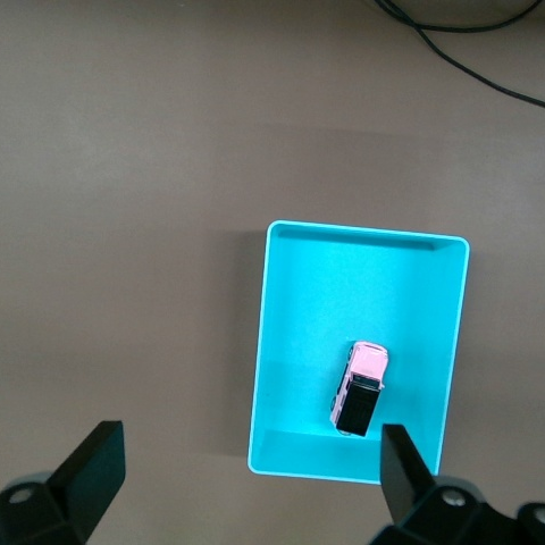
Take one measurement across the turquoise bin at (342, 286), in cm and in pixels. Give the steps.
Actual size: about 26.5 cm
Opposite edges: (258, 346), (454, 363)
Apparent size = sqrt((454 - 258)^2 + (363 - 346)^2) = 197 px
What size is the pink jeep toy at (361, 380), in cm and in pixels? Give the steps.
Actual size: about 12.7 cm
Opposite edges: (343, 433), (375, 344)
Apparent size = sqrt((375 - 343)^2 + (433 - 344)^2) = 95 px
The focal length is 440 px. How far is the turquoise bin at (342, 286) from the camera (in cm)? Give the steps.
Distance from the camera = focal length * actual size / apparent size = 440 * 26.5 / 197 = 59.2 cm
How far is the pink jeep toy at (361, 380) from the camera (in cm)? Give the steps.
Distance from the camera = focal length * actual size / apparent size = 440 * 12.7 / 95 = 58.8 cm
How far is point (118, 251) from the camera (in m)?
0.624
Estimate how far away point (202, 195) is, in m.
0.615
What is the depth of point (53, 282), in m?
0.630
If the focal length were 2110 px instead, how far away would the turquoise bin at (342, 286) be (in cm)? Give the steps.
Distance from the camera = focal length * actual size / apparent size = 2110 * 26.5 / 197 = 283.8 cm
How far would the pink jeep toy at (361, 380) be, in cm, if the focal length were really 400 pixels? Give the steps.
Distance from the camera = focal length * actual size / apparent size = 400 * 12.7 / 95 = 53.5 cm
